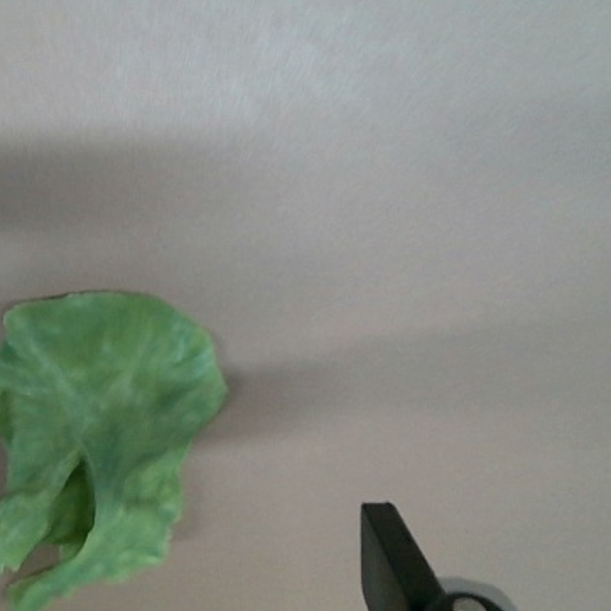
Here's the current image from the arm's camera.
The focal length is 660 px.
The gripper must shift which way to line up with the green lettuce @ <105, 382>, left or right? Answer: Left.
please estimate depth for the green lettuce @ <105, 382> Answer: 23.6 centimetres.
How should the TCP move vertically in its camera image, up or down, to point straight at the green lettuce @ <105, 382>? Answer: Up.
